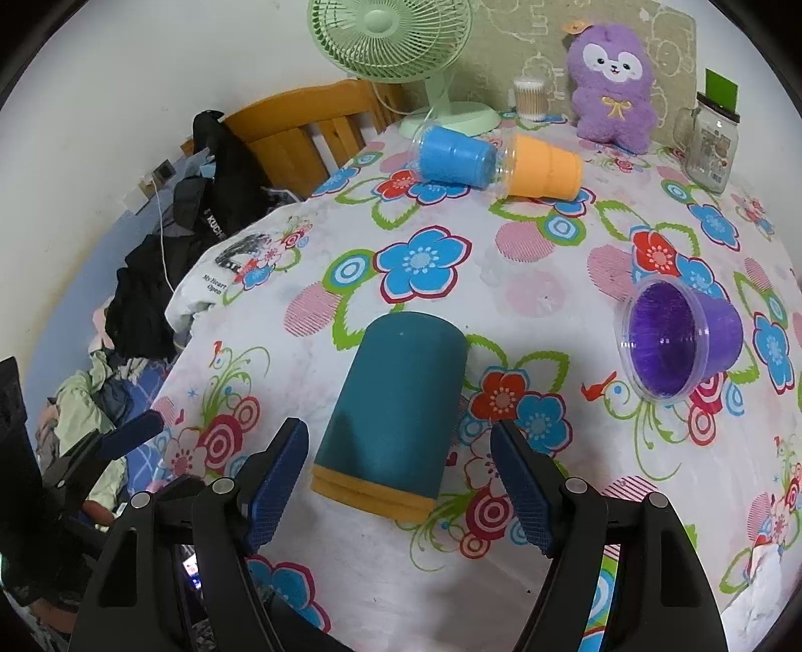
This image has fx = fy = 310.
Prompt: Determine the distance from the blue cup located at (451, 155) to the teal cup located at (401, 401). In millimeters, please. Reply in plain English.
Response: The actual distance between the blue cup located at (451, 155) and the teal cup located at (401, 401) is close to 262 millimeters.

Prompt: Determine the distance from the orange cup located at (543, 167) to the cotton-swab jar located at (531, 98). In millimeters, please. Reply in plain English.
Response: The actual distance between the orange cup located at (543, 167) and the cotton-swab jar located at (531, 98) is close to 286 millimeters.

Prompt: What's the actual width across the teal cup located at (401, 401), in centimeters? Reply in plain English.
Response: Edge to edge, the teal cup located at (401, 401) spans 6.2 centimeters.

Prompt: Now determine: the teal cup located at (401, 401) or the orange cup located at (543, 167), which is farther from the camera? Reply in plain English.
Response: Between the teal cup located at (401, 401) and the orange cup located at (543, 167), the object deeper in the scene is the orange cup.

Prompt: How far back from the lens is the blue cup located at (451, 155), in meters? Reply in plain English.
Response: Relative to the camera, the blue cup located at (451, 155) sits at a depth of 0.274 meters.

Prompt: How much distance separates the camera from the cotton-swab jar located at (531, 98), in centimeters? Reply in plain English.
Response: From the lens, the cotton-swab jar located at (531, 98) is about 35.4 centimeters away.

